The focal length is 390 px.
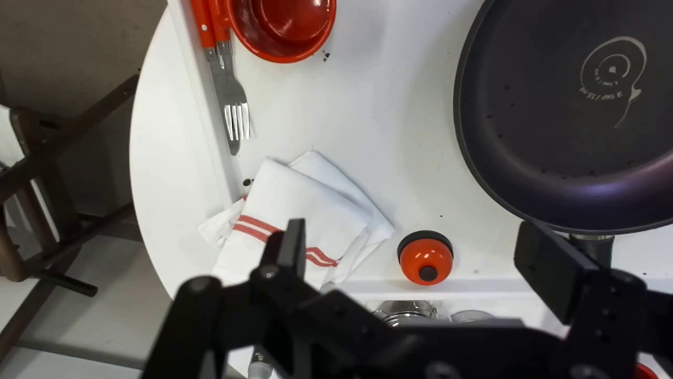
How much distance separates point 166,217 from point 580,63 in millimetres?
522

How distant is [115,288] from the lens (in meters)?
1.157

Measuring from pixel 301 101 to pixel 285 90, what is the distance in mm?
21

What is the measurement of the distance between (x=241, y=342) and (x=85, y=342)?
1.143 meters

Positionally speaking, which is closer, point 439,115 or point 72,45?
point 439,115

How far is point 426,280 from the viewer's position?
0.477 m

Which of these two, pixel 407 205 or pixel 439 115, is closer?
pixel 439 115

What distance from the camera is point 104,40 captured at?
46.56 inches

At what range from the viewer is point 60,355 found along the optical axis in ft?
3.165

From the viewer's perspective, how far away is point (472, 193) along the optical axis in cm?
46.0

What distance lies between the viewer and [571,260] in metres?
0.128

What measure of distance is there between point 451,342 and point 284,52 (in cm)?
32.0

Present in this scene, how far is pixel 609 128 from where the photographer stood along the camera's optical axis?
399 mm

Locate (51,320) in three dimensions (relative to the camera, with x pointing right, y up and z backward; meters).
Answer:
(-0.762, -0.352, -1.035)

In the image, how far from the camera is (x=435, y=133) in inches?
16.94

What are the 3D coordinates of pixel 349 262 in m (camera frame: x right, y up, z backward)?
(0.017, -0.094, -0.499)

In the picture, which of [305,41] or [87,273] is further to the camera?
[87,273]

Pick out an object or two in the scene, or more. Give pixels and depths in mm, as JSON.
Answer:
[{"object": "pan", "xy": [557, 116], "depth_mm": 401}]
